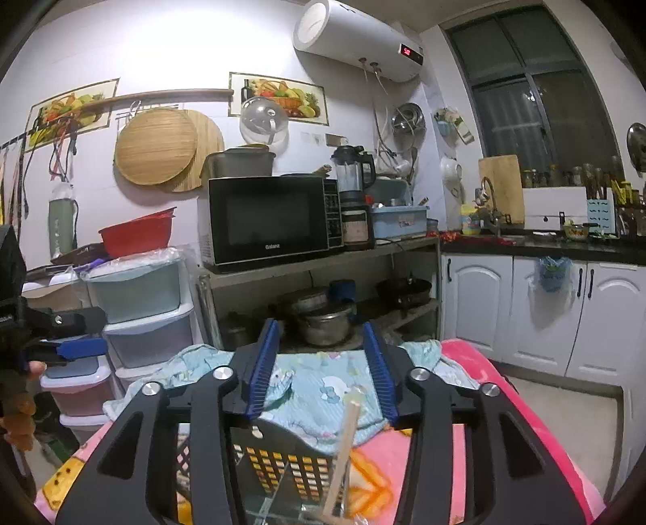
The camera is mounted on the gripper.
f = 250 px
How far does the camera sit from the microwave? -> It's about 76.0 centimeters away.
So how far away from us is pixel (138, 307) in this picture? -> Approximately 58.0 centimeters.
